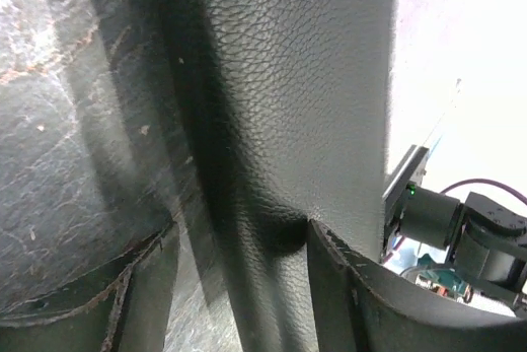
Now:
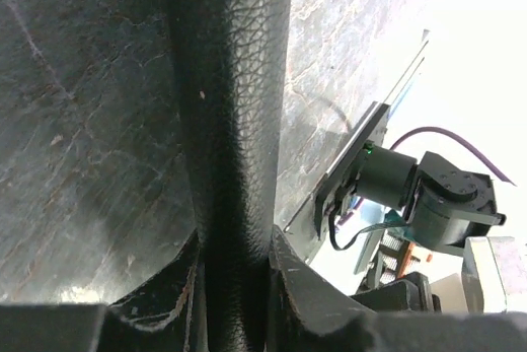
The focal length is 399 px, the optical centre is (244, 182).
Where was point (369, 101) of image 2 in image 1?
[408, 146]
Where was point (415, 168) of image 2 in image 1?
[460, 207]
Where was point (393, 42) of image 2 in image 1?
[433, 89]
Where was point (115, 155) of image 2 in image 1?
hidden
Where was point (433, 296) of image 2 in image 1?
hidden
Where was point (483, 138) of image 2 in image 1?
[520, 184]
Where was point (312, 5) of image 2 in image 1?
hidden
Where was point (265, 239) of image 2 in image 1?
on the gripper
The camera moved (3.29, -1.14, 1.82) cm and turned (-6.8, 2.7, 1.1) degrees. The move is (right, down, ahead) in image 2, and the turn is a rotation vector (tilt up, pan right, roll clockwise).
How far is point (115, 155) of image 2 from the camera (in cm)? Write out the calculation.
In image 1: hidden, so can't triangulate
Estimated depth ≈ 15.1 cm
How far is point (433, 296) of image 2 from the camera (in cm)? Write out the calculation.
In image 1: hidden, so can't triangulate
Estimated depth ≈ 23.8 cm
